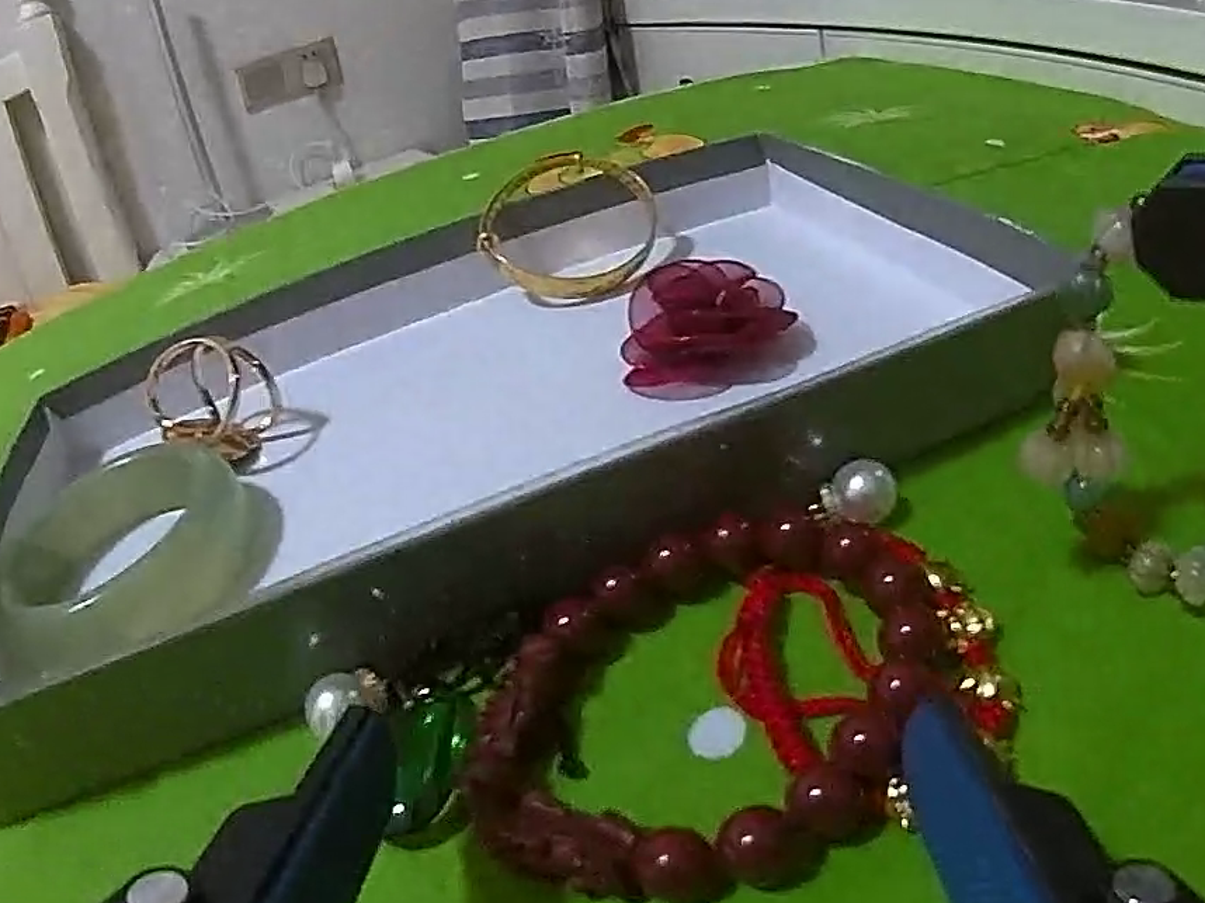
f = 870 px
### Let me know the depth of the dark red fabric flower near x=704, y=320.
21.6 centimetres

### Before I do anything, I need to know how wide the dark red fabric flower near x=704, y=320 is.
4.4 centimetres

